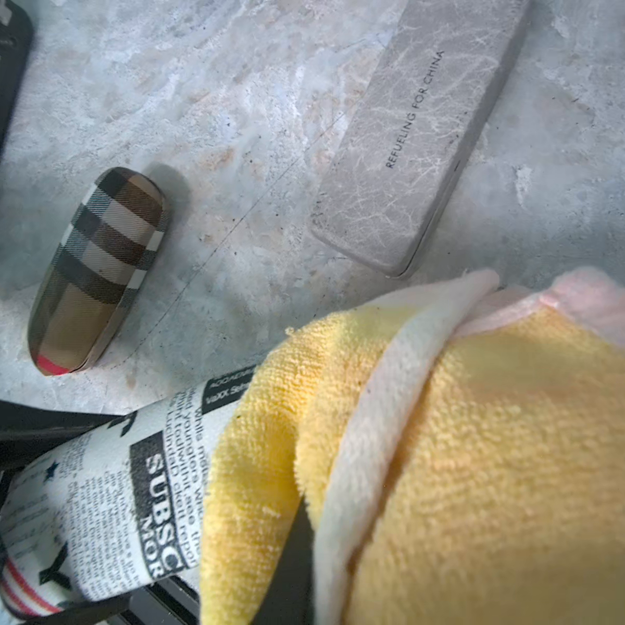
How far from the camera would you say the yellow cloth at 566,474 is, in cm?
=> 6.7 cm, roughly.
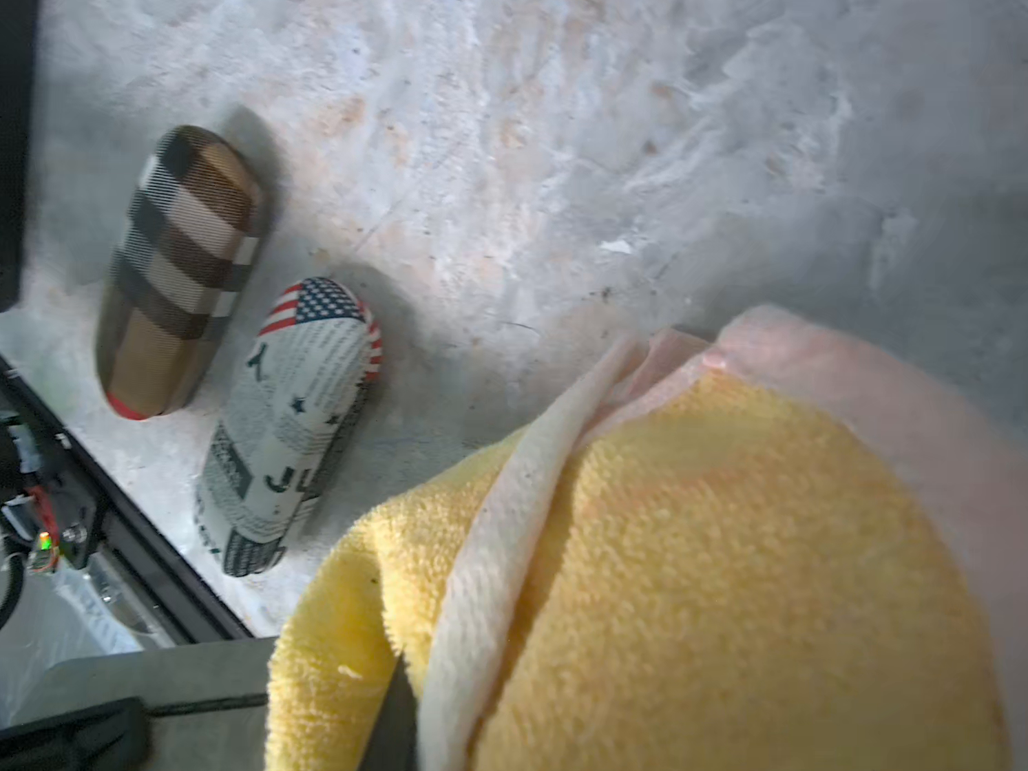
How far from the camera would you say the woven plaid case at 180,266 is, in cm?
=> 22.9 cm, roughly.
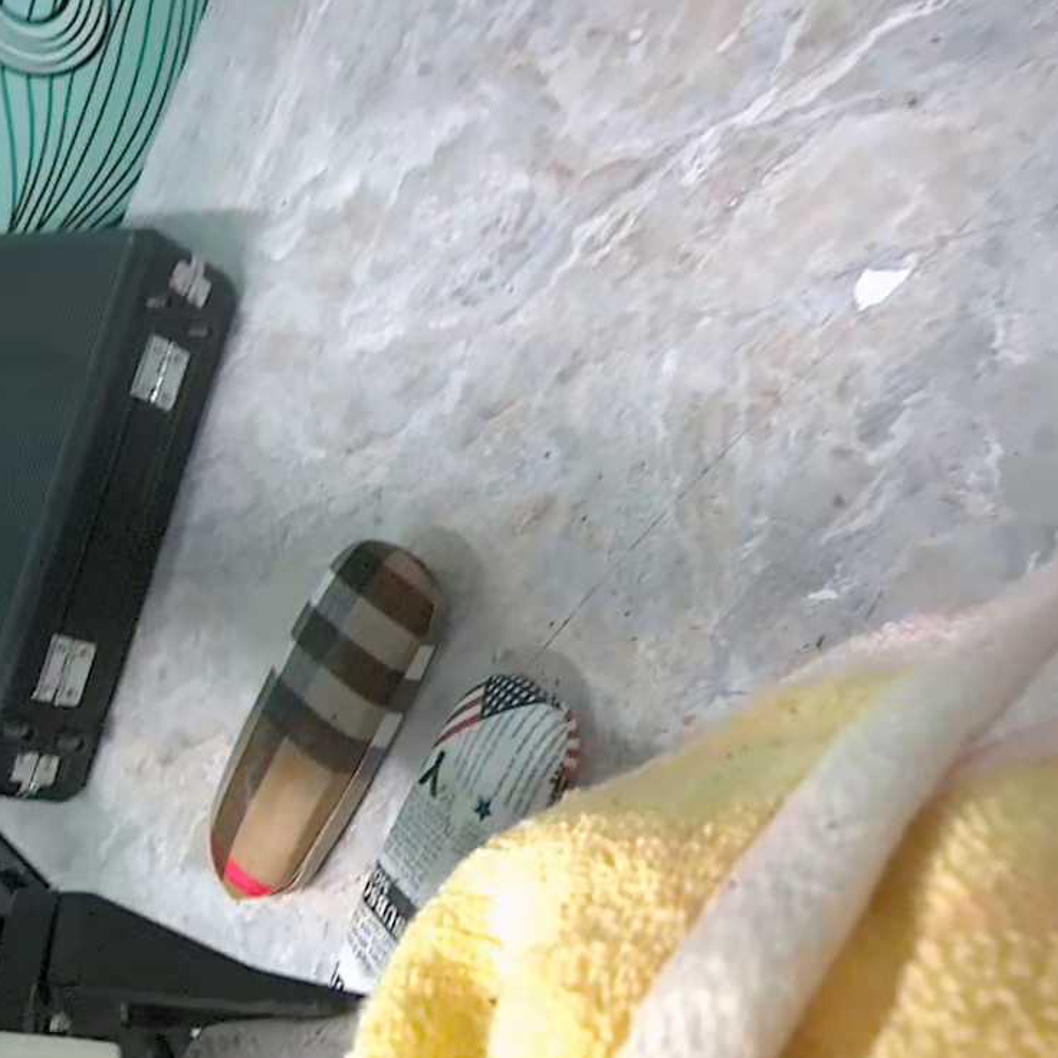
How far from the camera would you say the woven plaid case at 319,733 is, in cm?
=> 42.0 cm, roughly.
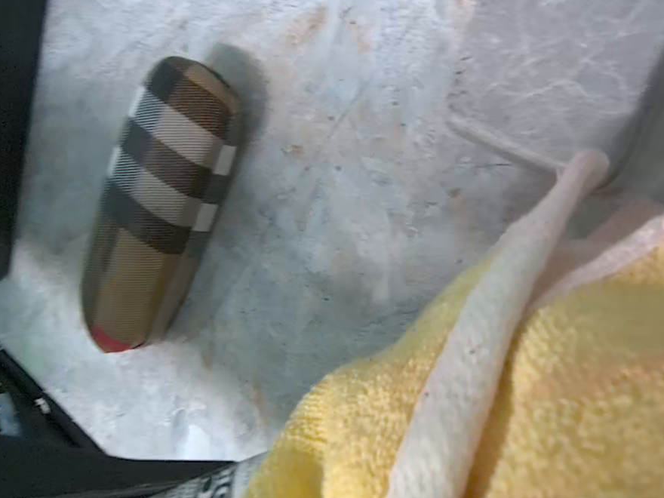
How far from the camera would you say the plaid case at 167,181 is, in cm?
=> 26.3 cm, roughly.
